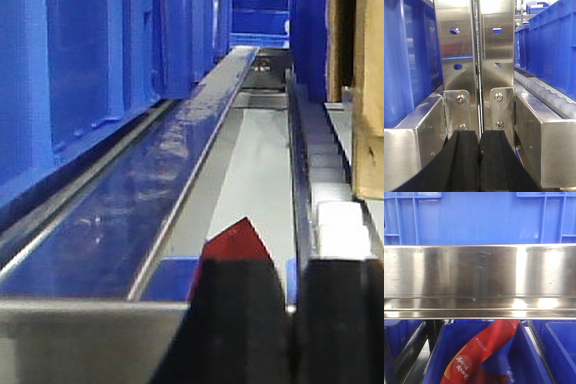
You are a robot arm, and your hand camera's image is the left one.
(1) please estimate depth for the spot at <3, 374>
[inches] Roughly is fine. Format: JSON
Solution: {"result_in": 8}
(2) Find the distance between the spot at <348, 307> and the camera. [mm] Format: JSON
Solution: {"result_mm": 96}
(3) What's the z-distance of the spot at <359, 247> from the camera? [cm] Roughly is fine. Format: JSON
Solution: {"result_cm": 30}
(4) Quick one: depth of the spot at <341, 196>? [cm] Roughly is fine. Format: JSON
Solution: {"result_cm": 37}
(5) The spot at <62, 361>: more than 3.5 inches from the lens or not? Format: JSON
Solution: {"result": true}
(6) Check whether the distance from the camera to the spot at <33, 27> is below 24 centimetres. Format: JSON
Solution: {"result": false}
